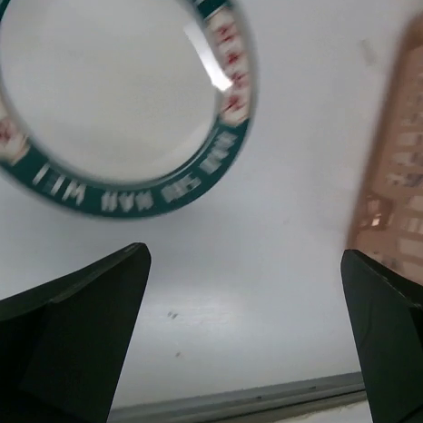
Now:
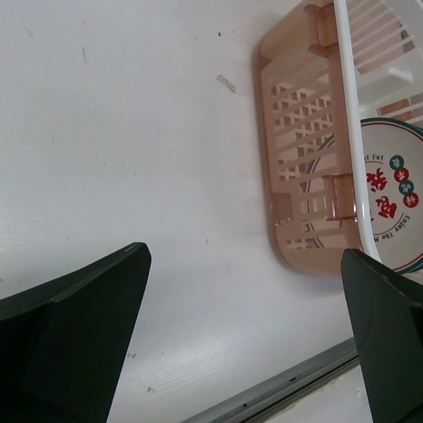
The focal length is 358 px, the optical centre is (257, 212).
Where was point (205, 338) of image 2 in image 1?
[247, 319]
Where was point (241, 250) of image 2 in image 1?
[315, 241]
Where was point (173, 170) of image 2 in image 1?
[279, 131]
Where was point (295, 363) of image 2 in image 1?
[322, 374]
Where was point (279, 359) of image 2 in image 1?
[308, 364]
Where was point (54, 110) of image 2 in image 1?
[181, 20]
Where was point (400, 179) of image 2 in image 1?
out of view
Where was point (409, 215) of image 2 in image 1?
out of view
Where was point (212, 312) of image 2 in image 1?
[263, 296]
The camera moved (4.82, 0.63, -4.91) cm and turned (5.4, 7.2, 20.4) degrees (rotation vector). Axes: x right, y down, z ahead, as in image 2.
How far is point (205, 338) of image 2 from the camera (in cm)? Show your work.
In image 1: (247, 319)
Lens distortion: small
Corrected for the turn = (247, 319) rotated by (-5.4, -7.2, -20.4) degrees = (247, 362)
Disparity in x = 247 − 205 = 42 px
Pixels from centre = 247 − 257 = -10 px
Depth = (focal length × move right − pixels from centre × move ahead) / disparity = (358 × 4.82 − (-10) × (-4.91)) / 42 = (1725.56 − 49.1) / 42 = 1676.46 / 42 = 39.9 cm
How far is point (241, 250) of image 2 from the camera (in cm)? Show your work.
In image 1: (315, 241)
Lens distortion: small
Corrected for the turn = (315, 241) rotated by (-5.4, -7.2, -20.4) degrees = (283, 260)
Disparity in x = 283 − 241 = 42 px
Pixels from centre = 283 − 257 = 26 px
Depth = (focal length × move right − pixels from centre × move ahead) / disparity = (358 × 4.82 − 26 × (-4.91)) / 42 = (1725.56 − (-127.66)) / 42 = 1853.22 / 42 = 44.1 cm
